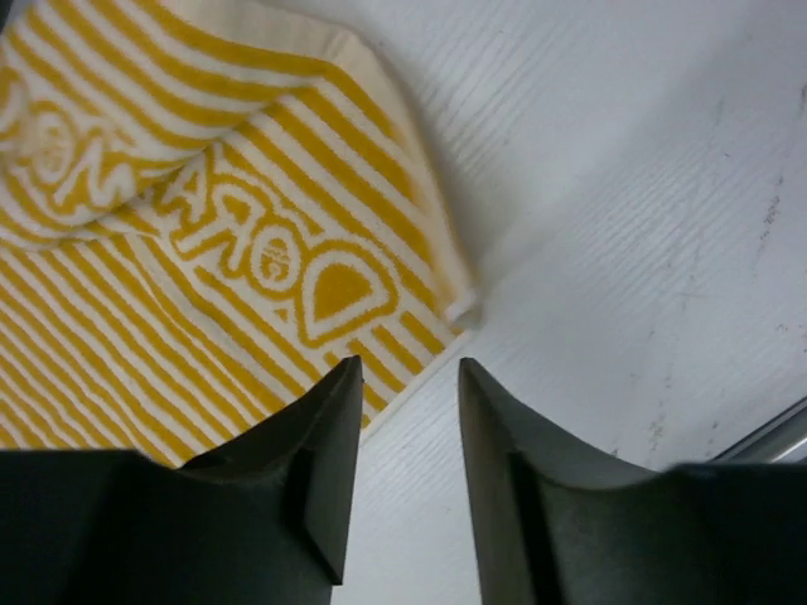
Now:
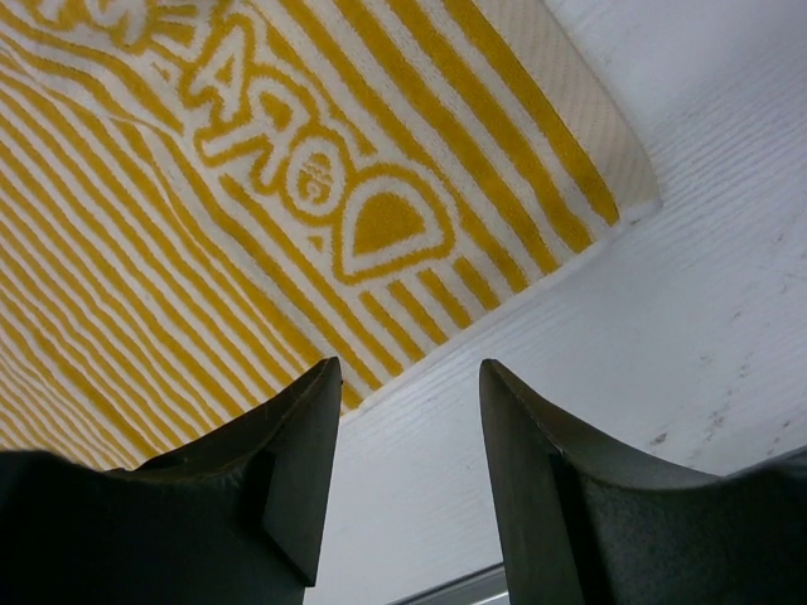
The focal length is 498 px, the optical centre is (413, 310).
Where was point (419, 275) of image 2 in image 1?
[372, 331]
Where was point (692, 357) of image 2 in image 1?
[620, 376]
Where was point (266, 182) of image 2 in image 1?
[234, 268]
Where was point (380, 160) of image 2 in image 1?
[327, 238]
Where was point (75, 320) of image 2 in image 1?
[68, 413]
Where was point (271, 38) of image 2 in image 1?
[227, 153]
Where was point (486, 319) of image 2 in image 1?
[434, 363]
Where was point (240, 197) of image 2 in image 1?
[212, 283]
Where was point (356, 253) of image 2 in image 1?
[317, 319]
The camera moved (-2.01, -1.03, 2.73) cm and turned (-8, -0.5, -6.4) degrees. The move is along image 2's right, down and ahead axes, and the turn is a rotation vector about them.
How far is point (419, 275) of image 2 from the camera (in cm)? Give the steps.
In image 1: (372, 331)
Lens distortion: small
Without the rotation = (372, 331) rotated by (8, 0.5, 6.4) degrees = (378, 257)
Shift in x = 378 - 419 = -41 px
Pixels from centre = 378 - 413 = -35 px
Depth = (focal length * move right - pixels from centre * move ahead) / shift = (498 * (-2.01) - (-35) * 2.73) / (-41) = (-1000.98 - (-95.55)) / (-41) = -905.43 / (-41) = 22.1 cm
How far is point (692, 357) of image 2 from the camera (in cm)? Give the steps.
In image 1: (620, 376)
Lens distortion: small
Without the rotation = (620, 376) rotated by (8, 0.5, 6.4) degrees = (618, 329)
Shift in x = 618 - 692 = -74 px
Pixels from centre = 618 - 413 = 205 px
Depth = (focal length * move right - pixels from centre * move ahead) / shift = (498 * (-2.01) - 205 * 2.73) / (-74) = (-1000.98 - 559.65) / (-74) = -1560.63 / (-74) = 21.1 cm
